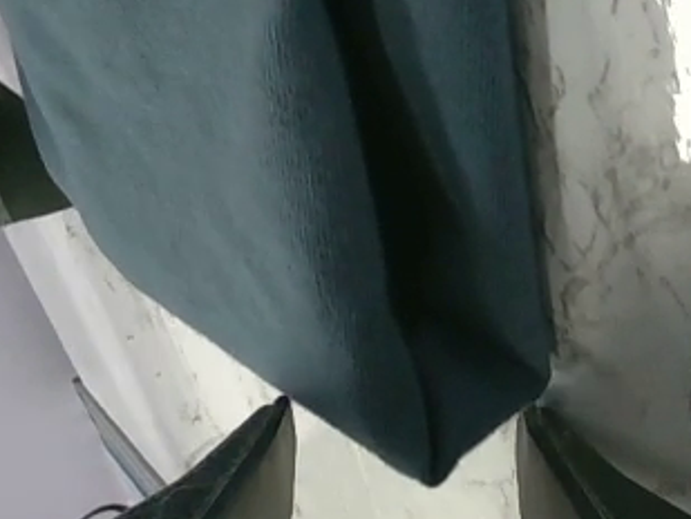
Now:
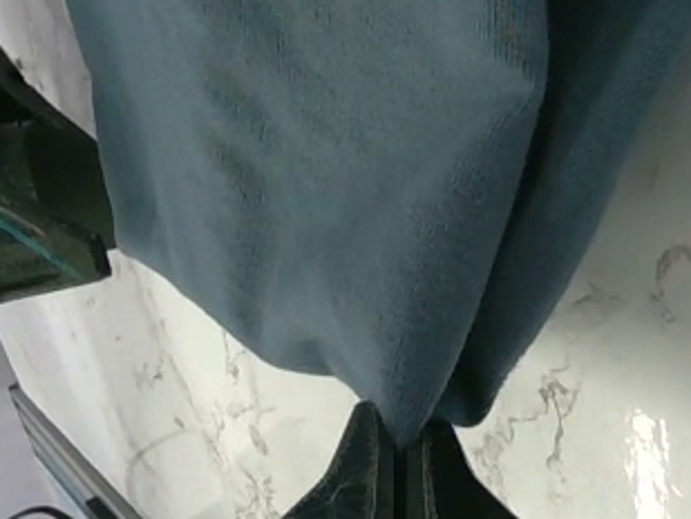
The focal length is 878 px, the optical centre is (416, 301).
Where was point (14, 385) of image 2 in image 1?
[76, 379]
